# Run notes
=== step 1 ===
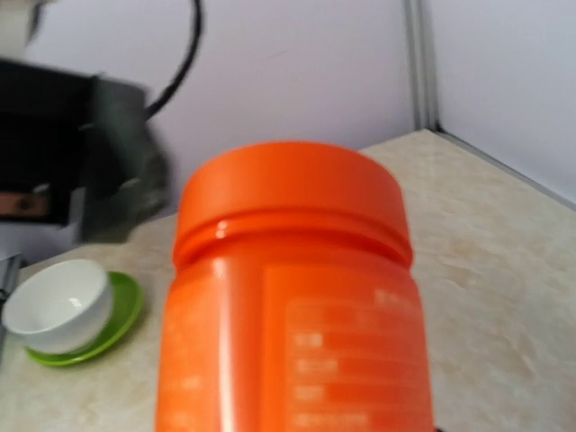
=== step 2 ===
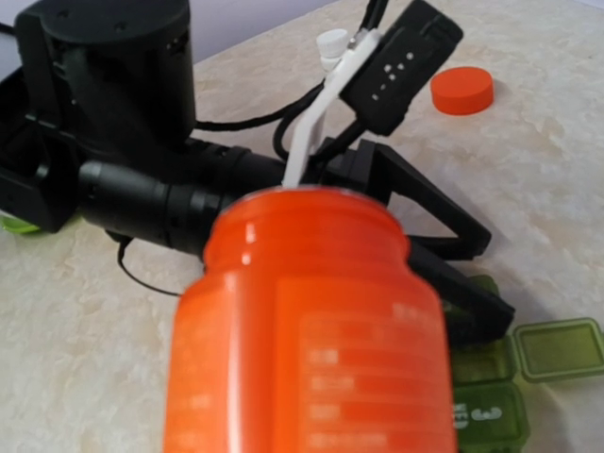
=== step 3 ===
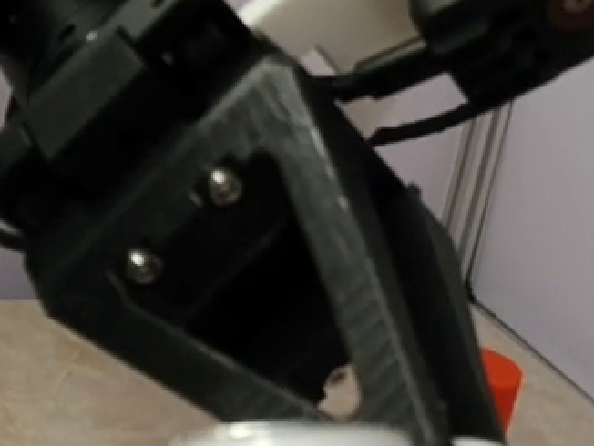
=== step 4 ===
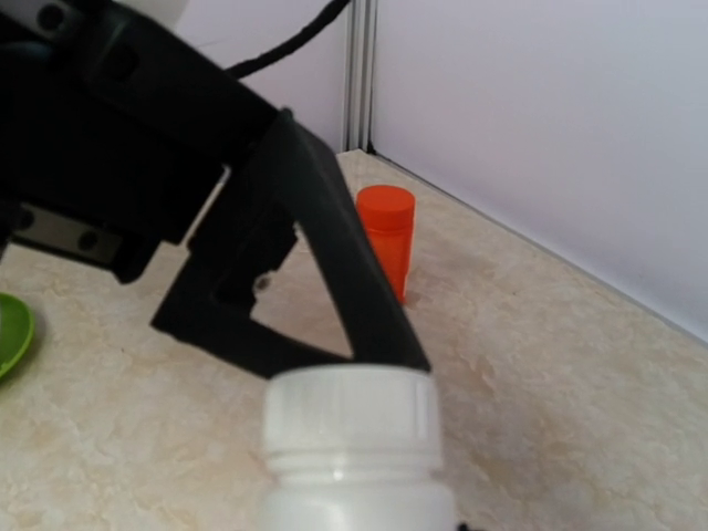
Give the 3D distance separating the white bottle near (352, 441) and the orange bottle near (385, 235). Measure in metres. 0.405 metres
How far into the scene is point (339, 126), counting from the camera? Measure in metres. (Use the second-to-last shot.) 0.172 metres
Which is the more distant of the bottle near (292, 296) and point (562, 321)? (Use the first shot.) point (562, 321)
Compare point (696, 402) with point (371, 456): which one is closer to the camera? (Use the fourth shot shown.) point (371, 456)
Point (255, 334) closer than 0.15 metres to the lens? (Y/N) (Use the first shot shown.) Y
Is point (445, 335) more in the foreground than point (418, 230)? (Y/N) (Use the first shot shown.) Y
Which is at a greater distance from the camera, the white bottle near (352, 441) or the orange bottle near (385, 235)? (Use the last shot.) the orange bottle
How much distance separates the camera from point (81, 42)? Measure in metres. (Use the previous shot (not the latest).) 0.224 metres
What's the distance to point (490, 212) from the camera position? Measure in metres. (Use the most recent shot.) 0.743 metres
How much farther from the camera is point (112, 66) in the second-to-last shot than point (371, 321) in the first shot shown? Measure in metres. 0.102 metres
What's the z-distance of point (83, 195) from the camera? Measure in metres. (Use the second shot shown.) 0.220 metres
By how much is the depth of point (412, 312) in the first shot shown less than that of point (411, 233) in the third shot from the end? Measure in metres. 0.220 metres
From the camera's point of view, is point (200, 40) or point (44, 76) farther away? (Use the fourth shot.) point (200, 40)
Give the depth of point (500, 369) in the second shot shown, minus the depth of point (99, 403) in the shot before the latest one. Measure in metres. -0.439 metres
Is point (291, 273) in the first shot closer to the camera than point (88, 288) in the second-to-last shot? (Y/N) Y
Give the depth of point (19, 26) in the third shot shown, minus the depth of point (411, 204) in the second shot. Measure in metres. -0.063 metres
